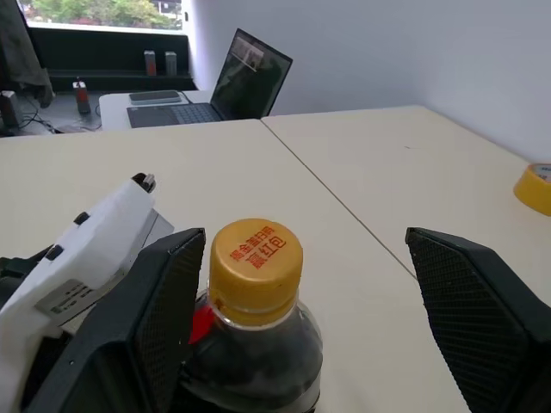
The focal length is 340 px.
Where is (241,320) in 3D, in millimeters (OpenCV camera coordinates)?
(-10, 36, 109)

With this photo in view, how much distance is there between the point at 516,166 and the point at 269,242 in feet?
1.90

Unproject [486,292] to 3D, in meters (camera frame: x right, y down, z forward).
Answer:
(0.043, 0.017, 0.068)

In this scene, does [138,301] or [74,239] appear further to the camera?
[74,239]

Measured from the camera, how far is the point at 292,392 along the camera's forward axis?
0.12 meters

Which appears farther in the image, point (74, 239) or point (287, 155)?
point (287, 155)

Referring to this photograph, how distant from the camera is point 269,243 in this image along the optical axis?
0.11 meters

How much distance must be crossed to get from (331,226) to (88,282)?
11.19 inches

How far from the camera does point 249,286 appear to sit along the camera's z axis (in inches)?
3.88

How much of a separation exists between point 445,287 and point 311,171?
38.0 centimetres

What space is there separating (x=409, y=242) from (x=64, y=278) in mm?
105

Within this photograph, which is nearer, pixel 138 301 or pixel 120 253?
pixel 138 301

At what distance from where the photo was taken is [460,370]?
7.7 centimetres

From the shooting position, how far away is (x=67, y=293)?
10.6 centimetres

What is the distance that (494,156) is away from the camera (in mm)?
561

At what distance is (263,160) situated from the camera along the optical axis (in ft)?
1.53

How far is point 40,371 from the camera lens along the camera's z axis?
0.12 metres
